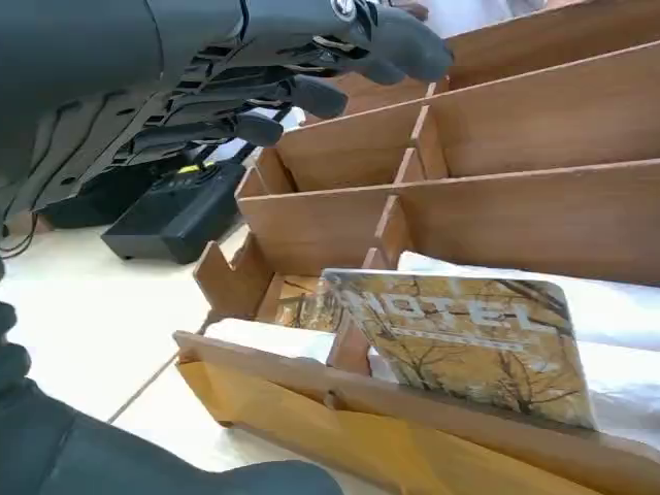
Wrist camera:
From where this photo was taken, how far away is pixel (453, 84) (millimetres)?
about 224 millimetres

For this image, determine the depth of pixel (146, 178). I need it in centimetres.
about 82 centimetres

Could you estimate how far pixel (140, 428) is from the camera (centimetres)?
about 28 centimetres

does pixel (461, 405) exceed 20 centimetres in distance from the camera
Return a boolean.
false

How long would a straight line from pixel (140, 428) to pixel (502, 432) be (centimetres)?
about 24 centimetres

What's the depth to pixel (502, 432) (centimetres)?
about 12 centimetres

